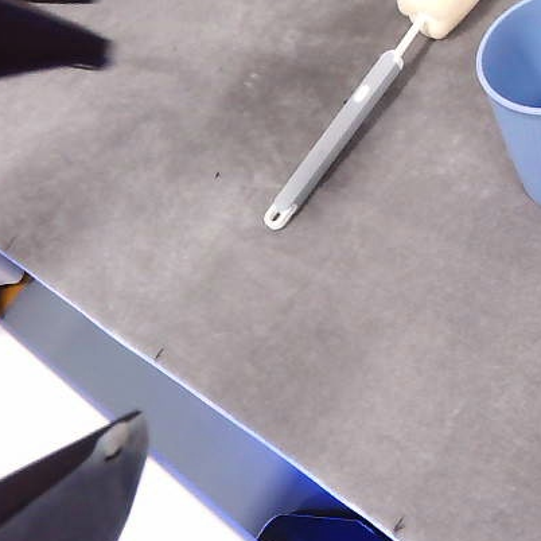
The distance from the fingertips to the grey handle at (x=376, y=82) is 0.381 metres.
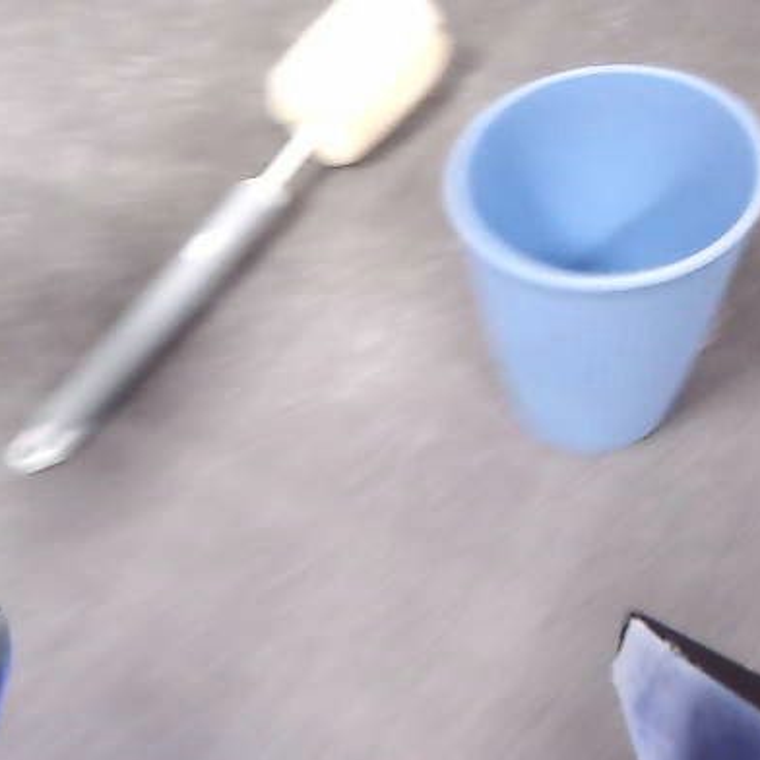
The distance from the fingertips to the cup at (x=609, y=185) is 0.199 metres.
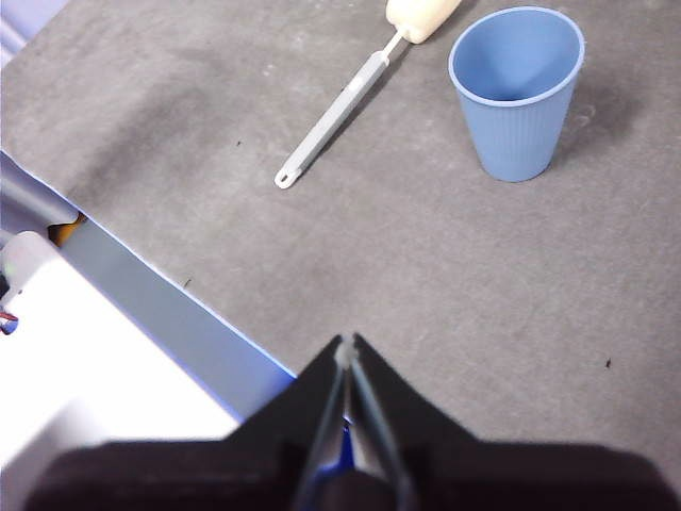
The distance from the fingertips to the cup at (x=516, y=61) is 0.302 metres.
